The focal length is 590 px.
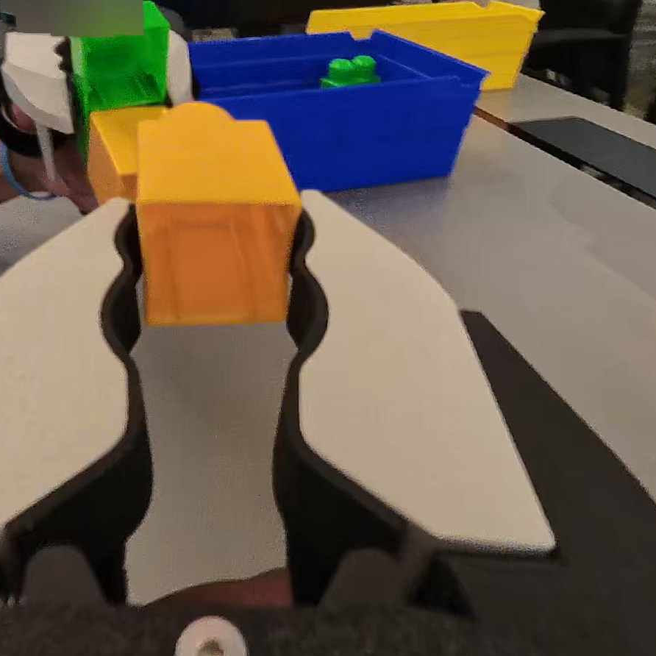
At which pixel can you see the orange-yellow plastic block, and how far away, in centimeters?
[212, 229], 10.8 centimeters

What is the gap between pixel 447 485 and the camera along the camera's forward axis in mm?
74

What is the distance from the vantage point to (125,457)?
0.07 metres

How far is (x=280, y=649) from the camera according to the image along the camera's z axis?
0.05 m

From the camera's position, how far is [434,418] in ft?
0.27

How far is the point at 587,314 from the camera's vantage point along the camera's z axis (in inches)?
16.75

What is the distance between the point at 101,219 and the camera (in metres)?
0.11

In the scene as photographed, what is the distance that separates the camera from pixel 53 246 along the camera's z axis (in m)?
0.10
